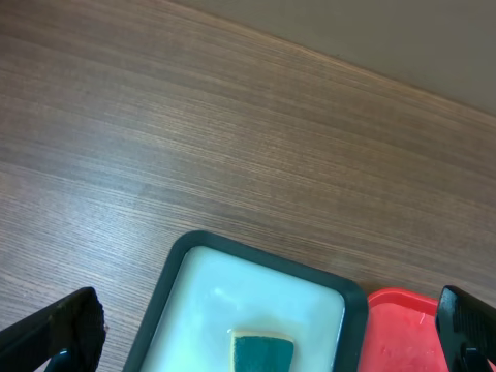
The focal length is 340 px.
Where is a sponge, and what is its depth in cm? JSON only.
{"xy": [261, 350], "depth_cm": 28.8}
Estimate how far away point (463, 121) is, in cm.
43.9
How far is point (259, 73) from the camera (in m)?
0.422
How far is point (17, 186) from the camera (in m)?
0.339
